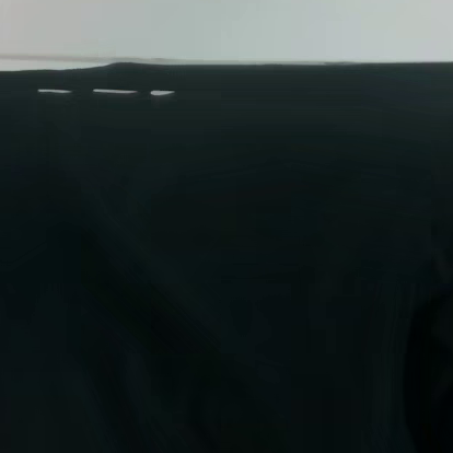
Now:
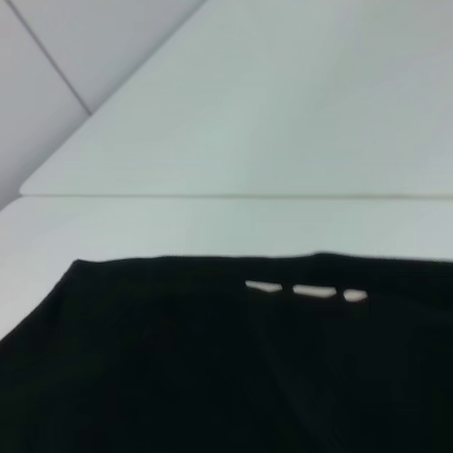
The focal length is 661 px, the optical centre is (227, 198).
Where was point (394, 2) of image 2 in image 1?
out of view
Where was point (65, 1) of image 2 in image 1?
out of view
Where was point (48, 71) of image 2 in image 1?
out of view
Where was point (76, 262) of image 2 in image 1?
out of view
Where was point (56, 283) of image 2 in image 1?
out of view
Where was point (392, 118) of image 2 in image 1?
out of view
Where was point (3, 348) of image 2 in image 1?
out of view
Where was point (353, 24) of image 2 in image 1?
out of view
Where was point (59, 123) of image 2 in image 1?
out of view
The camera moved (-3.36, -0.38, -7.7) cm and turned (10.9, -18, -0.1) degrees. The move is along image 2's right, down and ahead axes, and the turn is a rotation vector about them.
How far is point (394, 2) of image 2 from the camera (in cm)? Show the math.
In image 1: out of view, so can't triangulate
Depth by eye ≈ 76.7 cm
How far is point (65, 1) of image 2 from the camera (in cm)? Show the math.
In image 1: out of view, so can't triangulate
Depth by eye ≈ 100.7 cm
